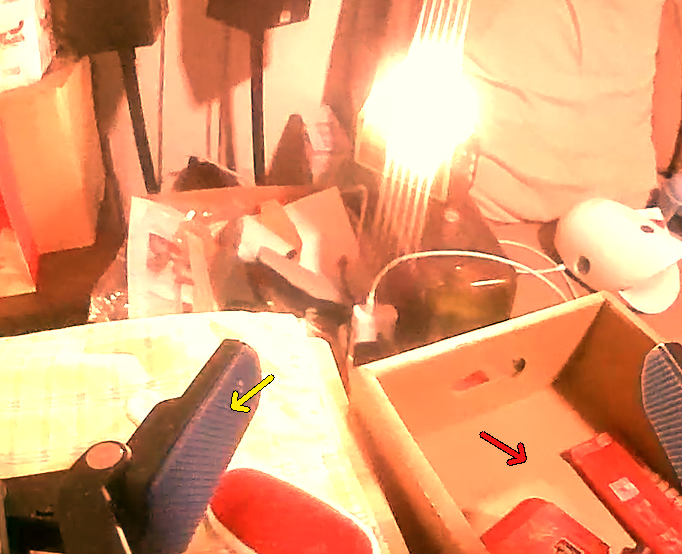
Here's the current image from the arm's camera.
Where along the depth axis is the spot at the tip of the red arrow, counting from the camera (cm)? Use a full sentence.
From the lens, the spot at the tip of the red arrow is about 41.0 cm away.
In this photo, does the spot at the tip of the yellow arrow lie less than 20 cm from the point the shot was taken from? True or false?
True
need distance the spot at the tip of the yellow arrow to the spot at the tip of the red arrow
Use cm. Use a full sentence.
The direct distance between the spot at the tip of the yellow arrow and the spot at the tip of the red arrow works out to 37.2 cm.
